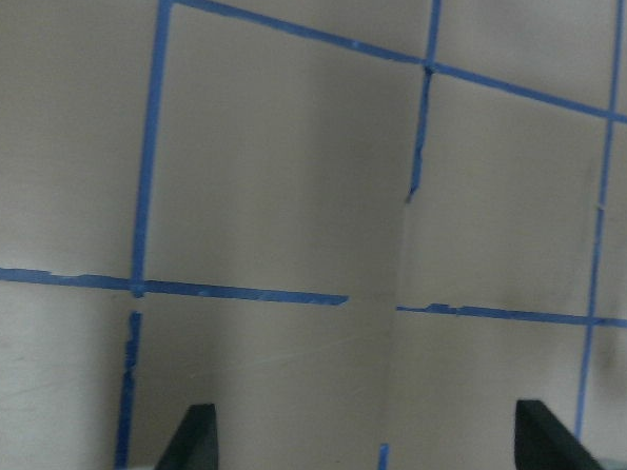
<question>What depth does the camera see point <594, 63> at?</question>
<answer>48.1 cm.</answer>
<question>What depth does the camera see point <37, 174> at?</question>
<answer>39.5 cm.</answer>
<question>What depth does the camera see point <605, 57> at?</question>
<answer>48.3 cm.</answer>
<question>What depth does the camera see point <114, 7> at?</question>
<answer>39.7 cm.</answer>
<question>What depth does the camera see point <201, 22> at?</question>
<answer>41.0 cm.</answer>
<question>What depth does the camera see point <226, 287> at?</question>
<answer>42.8 cm.</answer>
